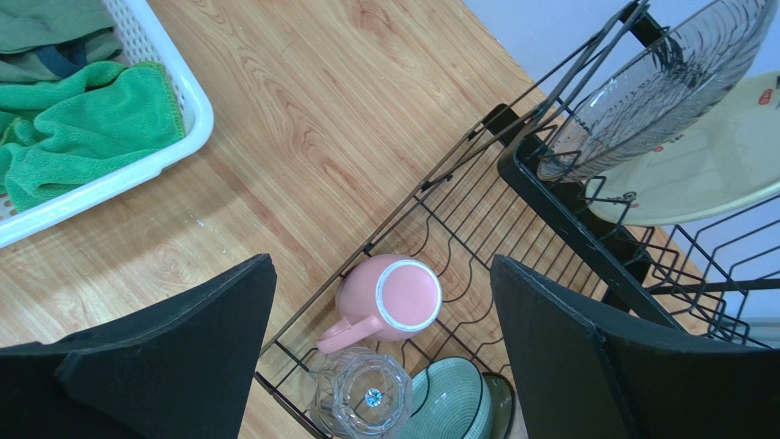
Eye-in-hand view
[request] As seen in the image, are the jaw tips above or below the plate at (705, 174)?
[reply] below
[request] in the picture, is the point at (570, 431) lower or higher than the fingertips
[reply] lower
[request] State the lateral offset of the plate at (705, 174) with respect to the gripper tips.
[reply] right 20.4 centimetres
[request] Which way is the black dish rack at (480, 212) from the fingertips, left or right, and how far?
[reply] right 12.3 centimetres
